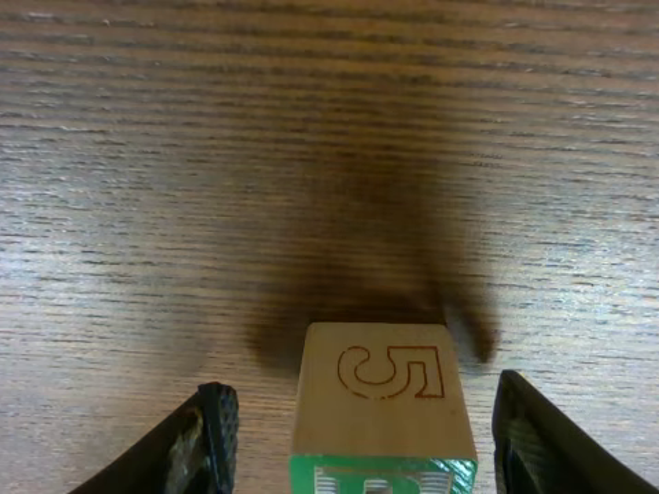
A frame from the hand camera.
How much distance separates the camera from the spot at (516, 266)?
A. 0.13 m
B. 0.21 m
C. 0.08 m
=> C
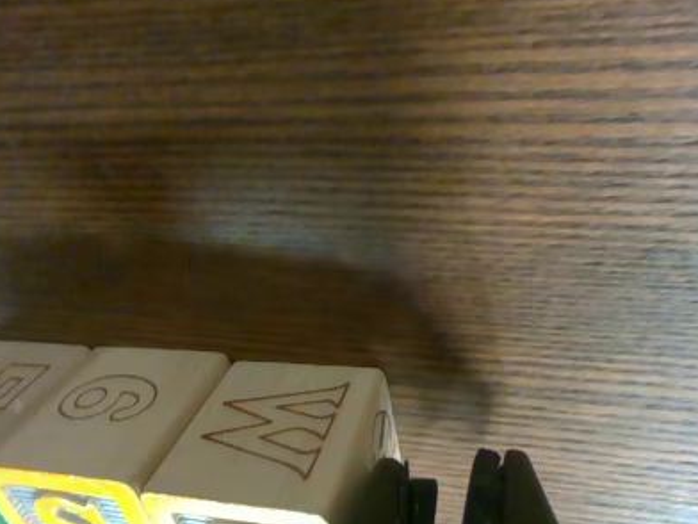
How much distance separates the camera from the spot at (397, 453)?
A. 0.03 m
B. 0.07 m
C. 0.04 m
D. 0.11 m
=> D
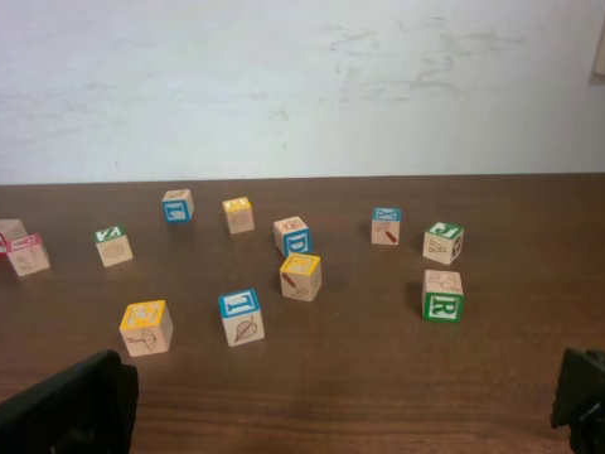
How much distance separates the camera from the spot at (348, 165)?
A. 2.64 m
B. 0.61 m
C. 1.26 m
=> B
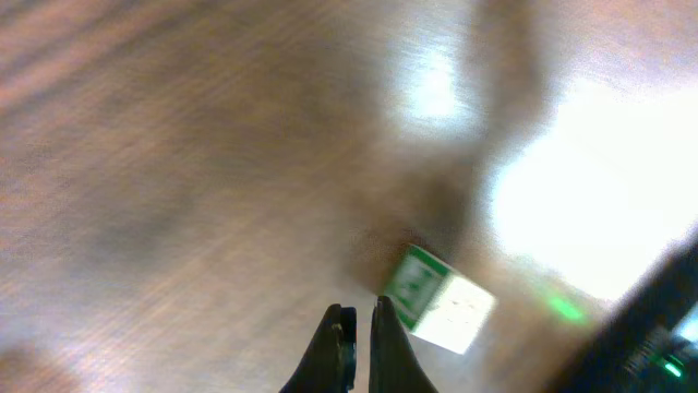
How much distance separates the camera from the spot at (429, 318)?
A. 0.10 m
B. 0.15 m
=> B
